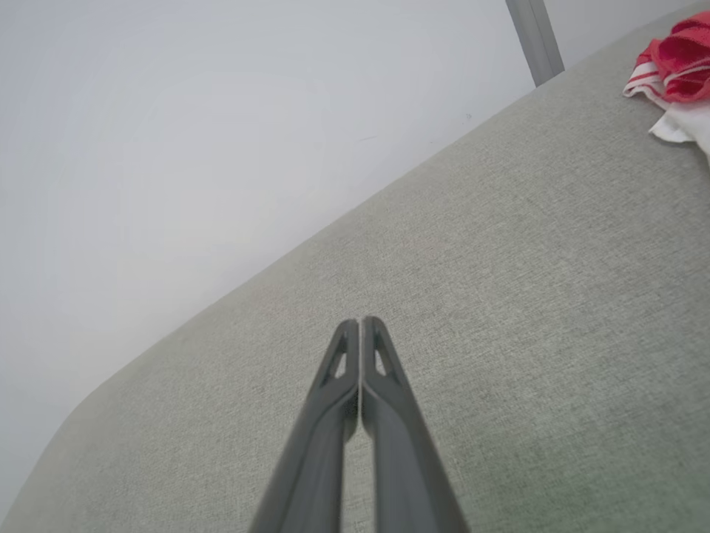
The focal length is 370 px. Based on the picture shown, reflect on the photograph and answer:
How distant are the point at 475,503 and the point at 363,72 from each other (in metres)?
0.524

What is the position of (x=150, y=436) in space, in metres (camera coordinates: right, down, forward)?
(-0.192, 0.160, 0.337)

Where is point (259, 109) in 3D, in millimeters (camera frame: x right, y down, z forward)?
(-136, -223, 516)

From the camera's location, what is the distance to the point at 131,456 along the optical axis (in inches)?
13.14

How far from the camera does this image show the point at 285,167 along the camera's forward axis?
0.562m

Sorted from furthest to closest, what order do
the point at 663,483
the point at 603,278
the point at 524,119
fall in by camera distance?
the point at 524,119 > the point at 603,278 > the point at 663,483

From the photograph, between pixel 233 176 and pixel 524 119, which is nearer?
pixel 524 119

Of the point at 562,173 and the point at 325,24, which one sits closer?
the point at 562,173

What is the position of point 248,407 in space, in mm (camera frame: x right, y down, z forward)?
(-81, 108, 276)

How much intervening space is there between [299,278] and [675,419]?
302 mm

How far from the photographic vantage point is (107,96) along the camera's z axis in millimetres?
473

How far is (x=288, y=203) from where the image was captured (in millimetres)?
591

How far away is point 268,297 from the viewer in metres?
0.388

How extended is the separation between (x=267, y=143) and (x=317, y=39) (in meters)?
0.156

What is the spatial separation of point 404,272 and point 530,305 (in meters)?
0.098

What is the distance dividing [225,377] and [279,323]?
2.62 inches

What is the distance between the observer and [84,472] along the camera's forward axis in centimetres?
38.2

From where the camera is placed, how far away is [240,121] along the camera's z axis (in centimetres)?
51.9

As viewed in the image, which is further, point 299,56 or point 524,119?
point 299,56

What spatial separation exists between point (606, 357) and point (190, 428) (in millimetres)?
303

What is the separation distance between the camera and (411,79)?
1.740ft

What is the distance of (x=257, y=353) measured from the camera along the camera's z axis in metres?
0.318

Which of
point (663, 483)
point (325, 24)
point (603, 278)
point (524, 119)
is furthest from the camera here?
point (325, 24)
